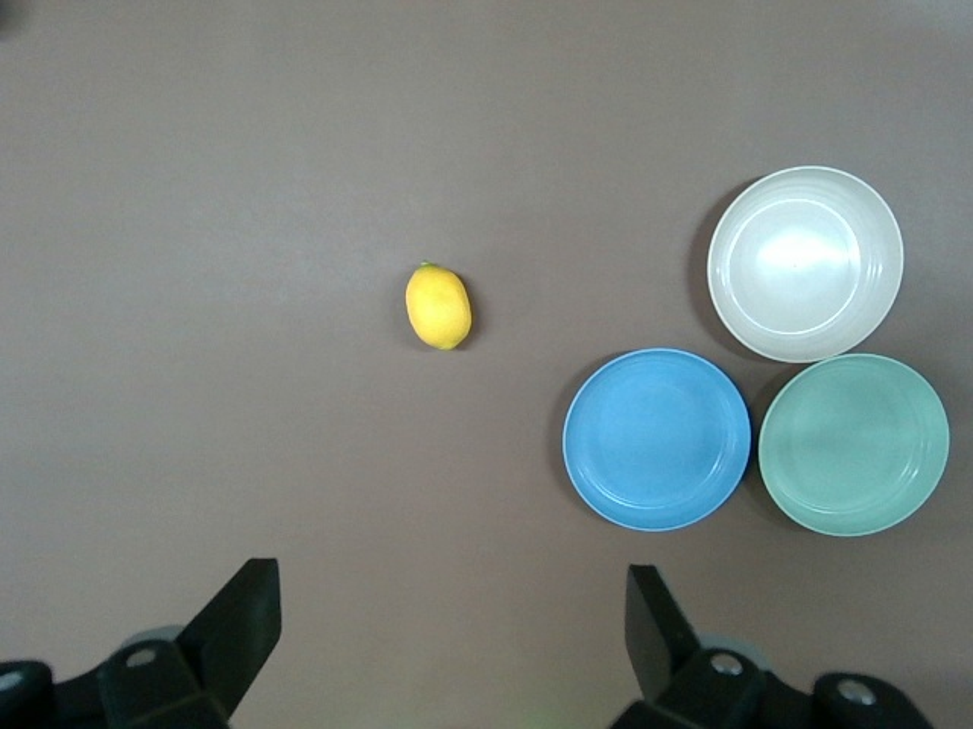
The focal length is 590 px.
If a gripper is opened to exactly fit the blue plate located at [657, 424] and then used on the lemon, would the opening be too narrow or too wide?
too wide
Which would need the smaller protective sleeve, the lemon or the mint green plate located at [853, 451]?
the lemon
